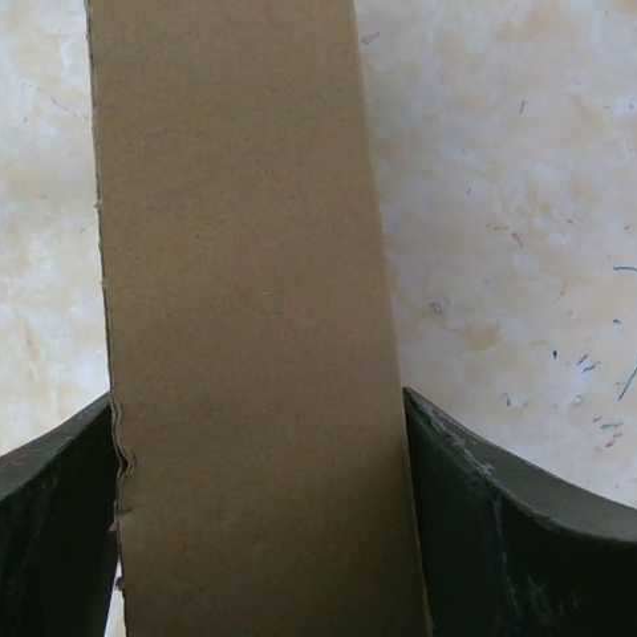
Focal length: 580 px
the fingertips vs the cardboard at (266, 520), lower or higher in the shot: higher
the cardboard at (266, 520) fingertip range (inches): 1.7
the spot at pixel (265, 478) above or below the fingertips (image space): below
